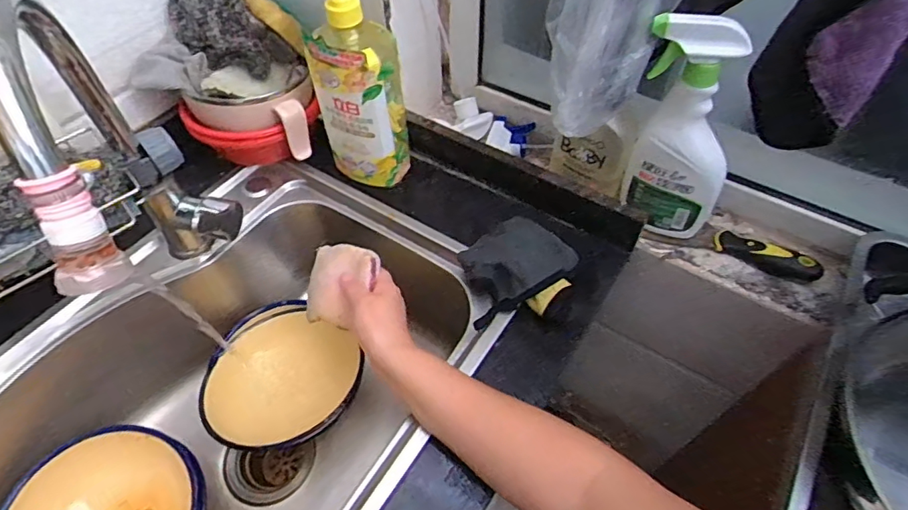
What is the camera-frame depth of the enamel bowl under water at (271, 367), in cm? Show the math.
Opposite edges: (204, 377), (361, 376)
Real span across the view: about 20.0 cm
Span in pixels = sqrt((361 - 204)^2 + (377 - 376)^2) = 157 px
Focal length: about 510 px
Depth = focal length * real span / span in pixels = 510 * 20.0 / 157 = 65.0 cm
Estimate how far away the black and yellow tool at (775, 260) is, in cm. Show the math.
Opposite edges: (712, 241), (823, 274)
Real span across the view: about 13.1 cm
Span in pixels = sqrt((823 - 712)^2 + (274 - 241)^2) = 116 px
Depth = focal length * real span / span in pixels = 510 * 13.1 / 116 = 57.6 cm
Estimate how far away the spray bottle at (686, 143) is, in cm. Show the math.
Opposite edges: (706, 15), (664, 235)
Real span across the view: about 23.1 cm
Span in pixels = sqrt((706 - 664)^2 + (235 - 15)^2) = 224 px
Depth = focal length * real span / span in pixels = 510 * 23.1 / 224 = 52.6 cm
